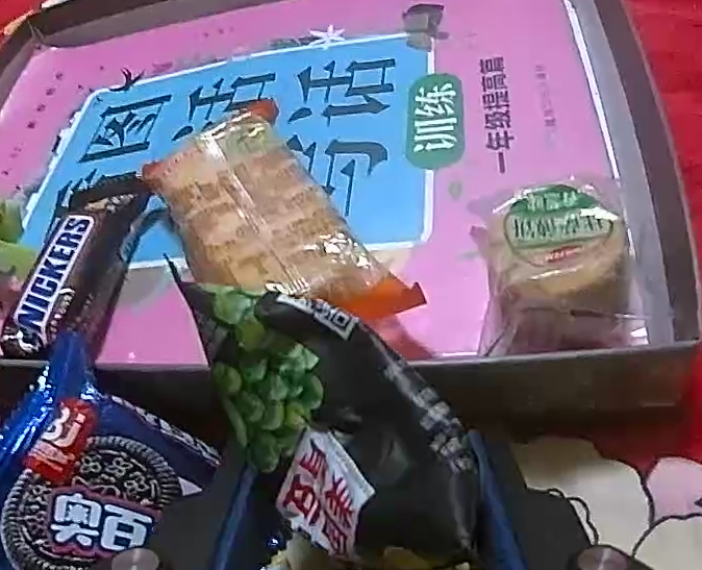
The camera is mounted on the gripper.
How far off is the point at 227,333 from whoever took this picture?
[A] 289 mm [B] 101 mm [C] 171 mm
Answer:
B
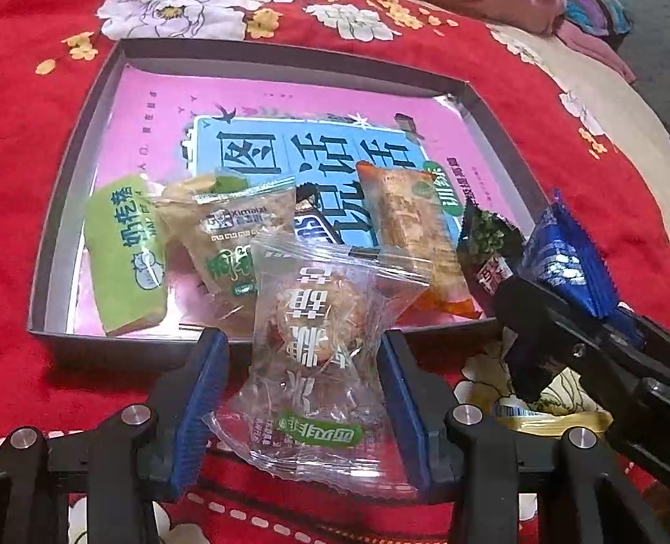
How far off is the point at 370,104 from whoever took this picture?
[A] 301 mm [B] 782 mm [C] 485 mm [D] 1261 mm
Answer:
A
